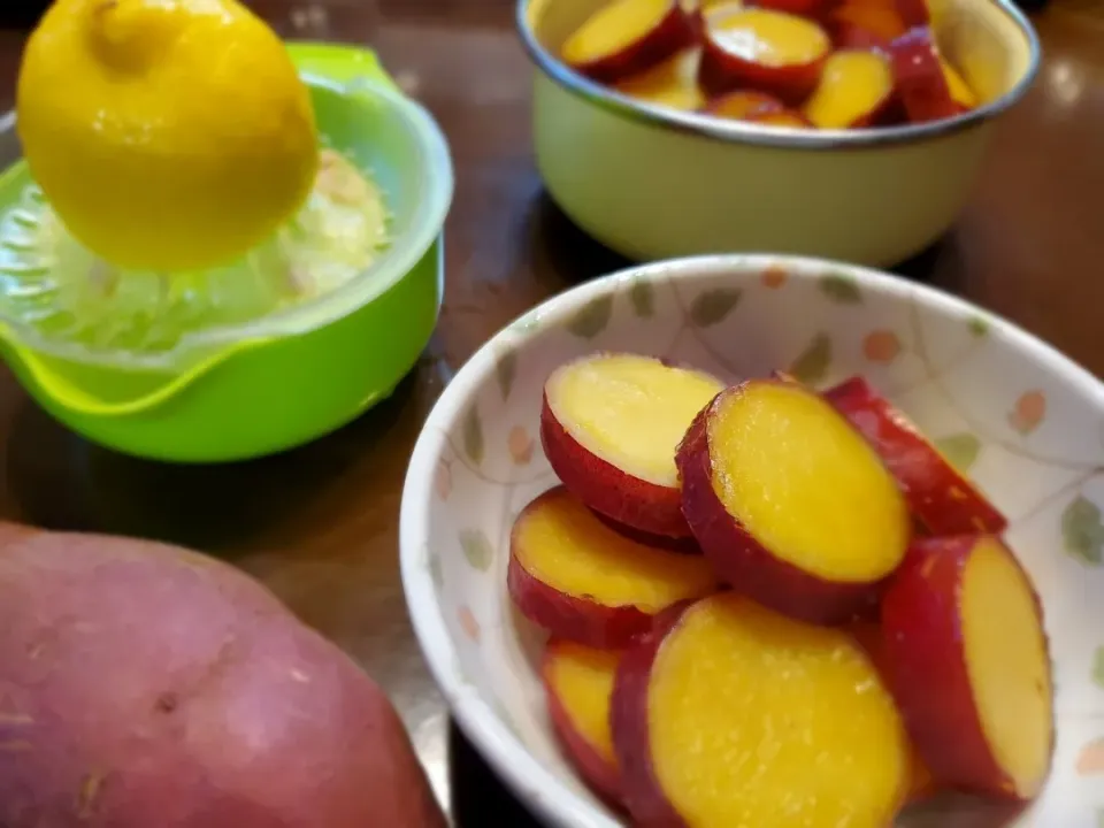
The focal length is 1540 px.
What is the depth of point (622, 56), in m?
0.436
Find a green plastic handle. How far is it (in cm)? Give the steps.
Location: (124, 406)
Edge pixels: (30, 381), (267, 339)
Size in the image = sqrt((267 - 30)^2 + (381 - 339)^2) = 241 px
Actual size ≈ 5.4 cm
Depth = focal length * actual size / size in the image = 1540 * 5.4 / 241 = 34.5 cm
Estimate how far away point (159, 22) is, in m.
0.344
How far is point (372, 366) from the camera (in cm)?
37.8
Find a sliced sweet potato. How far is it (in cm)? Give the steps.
Location: (972, 666)
Edge pixels: (940, 539), (1004, 795)
Size in the image = sqrt((1004 - 940)^2 + (795 - 539)^2) = 264 px
Actual size ≈ 5.2 cm
Depth = focal length * actual size / size in the image = 1540 * 5.2 / 264 = 30.3 cm
